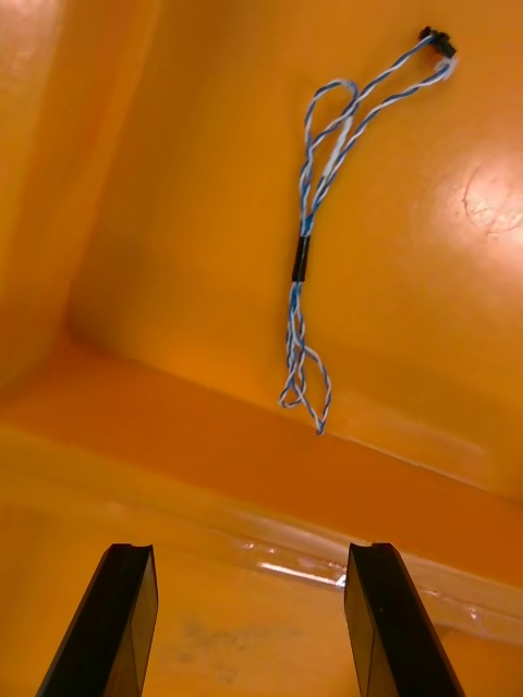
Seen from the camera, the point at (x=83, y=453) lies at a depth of 14.5cm.
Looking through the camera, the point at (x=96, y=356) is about 19.4cm away.
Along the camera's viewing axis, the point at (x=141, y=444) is 15.8cm out.
